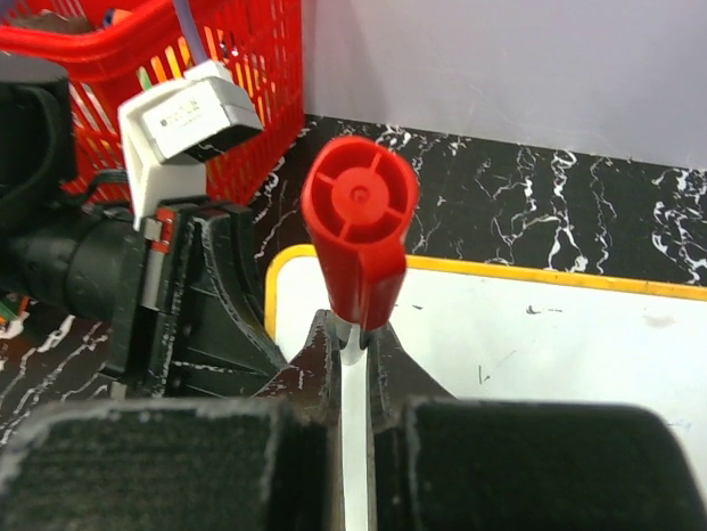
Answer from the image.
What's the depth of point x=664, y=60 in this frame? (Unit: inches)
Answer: 17.3 in.
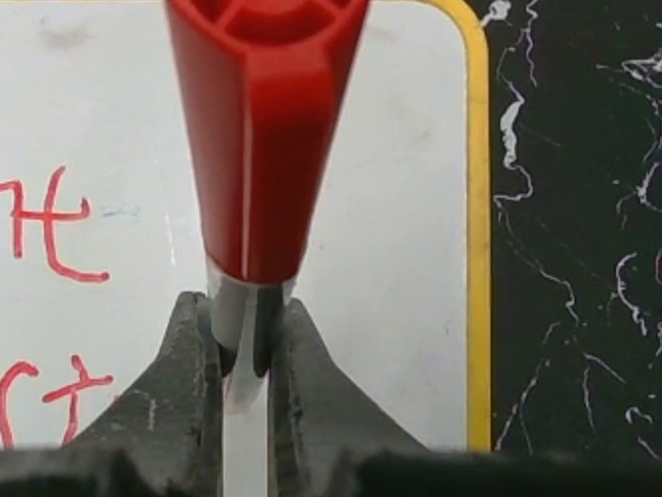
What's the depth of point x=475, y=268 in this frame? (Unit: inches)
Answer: 8.1 in.
